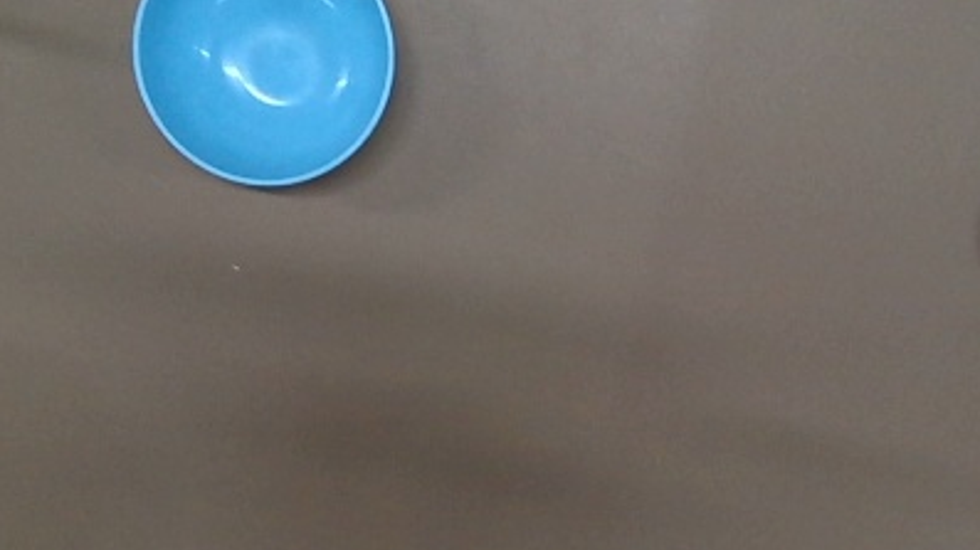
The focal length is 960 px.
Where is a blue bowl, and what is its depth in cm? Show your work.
Pixel: (262, 28)
Edge pixels: (134, 53), (393, 53)
Apparent span = 393 - 134 = 259 px
Real span ≈ 13.6 cm
Distance from the camera = focal length * real span / apparent span = 960 * 13.6 / 259 = 50.4 cm
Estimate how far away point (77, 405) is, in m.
0.581
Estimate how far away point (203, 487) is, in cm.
59.1
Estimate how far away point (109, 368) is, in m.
0.577
